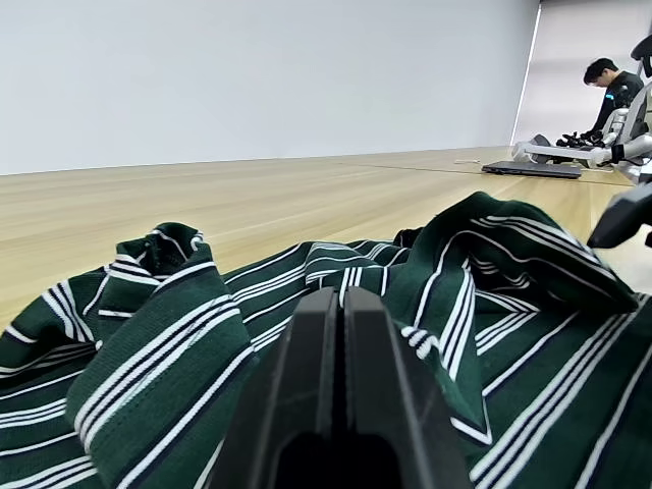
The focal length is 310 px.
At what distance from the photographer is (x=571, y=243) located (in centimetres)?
17.9

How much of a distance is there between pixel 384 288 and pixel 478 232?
7.6 cm

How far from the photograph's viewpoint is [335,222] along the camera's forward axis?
390 mm

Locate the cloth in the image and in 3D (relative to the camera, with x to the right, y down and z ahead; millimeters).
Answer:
(488,285), at (104, 14, 204)

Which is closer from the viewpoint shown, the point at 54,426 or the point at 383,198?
the point at 54,426

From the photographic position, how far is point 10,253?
26.4cm

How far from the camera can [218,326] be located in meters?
0.103

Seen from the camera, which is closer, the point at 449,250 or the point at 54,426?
the point at 54,426

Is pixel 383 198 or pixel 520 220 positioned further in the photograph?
pixel 383 198

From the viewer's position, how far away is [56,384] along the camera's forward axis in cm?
13.5

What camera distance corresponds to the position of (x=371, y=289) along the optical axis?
163 millimetres

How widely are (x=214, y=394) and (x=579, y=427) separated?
0.142m

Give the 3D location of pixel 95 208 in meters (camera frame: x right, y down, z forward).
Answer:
(-0.304, -0.072, 0.398)

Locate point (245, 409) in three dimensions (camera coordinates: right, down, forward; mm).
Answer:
(-16, 27, 58)

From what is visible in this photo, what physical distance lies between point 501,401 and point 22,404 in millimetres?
202

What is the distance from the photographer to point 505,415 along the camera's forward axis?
0.415 feet

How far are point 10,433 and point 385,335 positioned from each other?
0.501 ft

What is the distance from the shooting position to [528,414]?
129mm
